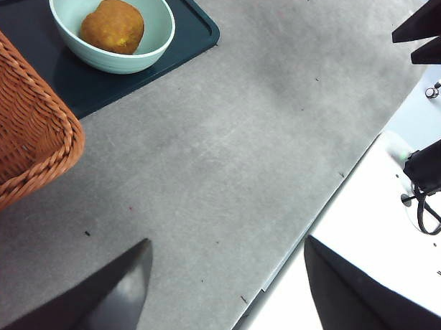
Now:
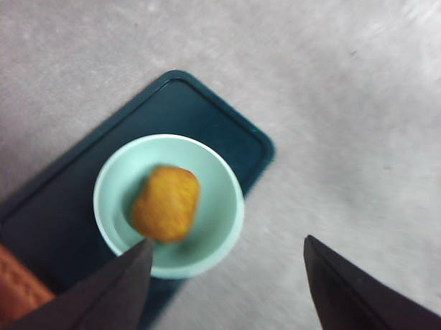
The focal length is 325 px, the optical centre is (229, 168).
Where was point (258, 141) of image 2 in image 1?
[207, 27]
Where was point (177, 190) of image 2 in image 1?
[123, 13]
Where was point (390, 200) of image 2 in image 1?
[313, 101]
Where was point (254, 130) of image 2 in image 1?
[205, 17]
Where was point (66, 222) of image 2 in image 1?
[26, 27]
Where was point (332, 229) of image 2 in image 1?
[257, 104]
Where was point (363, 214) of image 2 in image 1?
[287, 102]
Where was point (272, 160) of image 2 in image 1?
[216, 44]
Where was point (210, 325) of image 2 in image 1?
[134, 133]
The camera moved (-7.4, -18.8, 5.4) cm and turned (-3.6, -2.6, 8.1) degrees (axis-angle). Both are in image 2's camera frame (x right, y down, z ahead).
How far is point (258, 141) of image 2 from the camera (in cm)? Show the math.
Same point in image 1: (207, 27)
Lens distortion: small
Corrected for the turn = (207, 27) rotated by (3.6, 2.6, -8.1) degrees = (200, 6)
Parallax in y = 6 - 141 = -135 px
Pixels from centre = 6 - 168 = -162 px
Depth = (focal length * move down - pixels from centre * move ahead) / parallax = (325 * (-18.8) - (-162) * 5.4) / (-135) = (-6110 - (-874.8)) / (-135) = -5235.2 / (-135) = 38.8 cm
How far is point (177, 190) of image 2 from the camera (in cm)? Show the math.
Same point in image 1: (123, 13)
Lens distortion: small
Corrected for the turn = (123, 13) rotated by (3.6, 2.6, -8.1) degrees = (114, 6)
Parallax in y = 6 - 190 = -184 px
Pixels from centre = 6 - 168 = -162 px
Depth = (focal length * move down - pixels from centre * move ahead) / parallax = (325 * (-18.8) - (-162) * 5.4) / (-184) = (-6110 - (-874.8)) / (-184) = -5235.2 / (-184) = 28.5 cm
